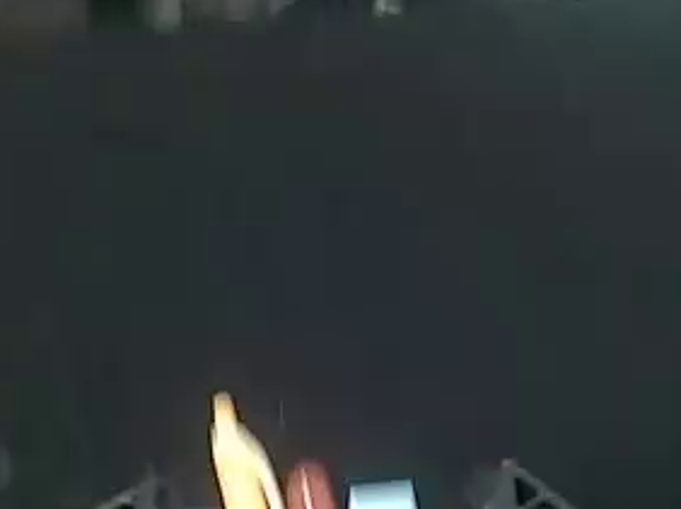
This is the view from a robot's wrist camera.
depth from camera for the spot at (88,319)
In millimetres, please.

318 mm

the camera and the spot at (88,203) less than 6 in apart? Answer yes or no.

No

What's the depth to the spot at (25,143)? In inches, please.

14.2 in

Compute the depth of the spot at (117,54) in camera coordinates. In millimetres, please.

391 mm

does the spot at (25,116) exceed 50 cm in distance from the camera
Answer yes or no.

No

